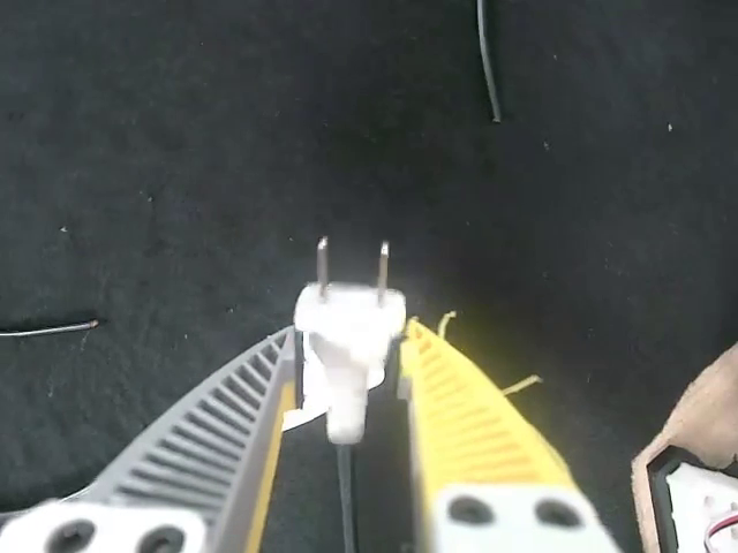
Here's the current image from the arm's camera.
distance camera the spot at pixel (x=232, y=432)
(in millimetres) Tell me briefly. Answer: Maybe 93 millimetres.
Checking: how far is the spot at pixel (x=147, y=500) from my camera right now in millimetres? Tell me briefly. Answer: Somewhere near 78 millimetres.
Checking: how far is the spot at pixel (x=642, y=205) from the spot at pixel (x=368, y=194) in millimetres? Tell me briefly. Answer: Roughly 104 millimetres in a straight line.
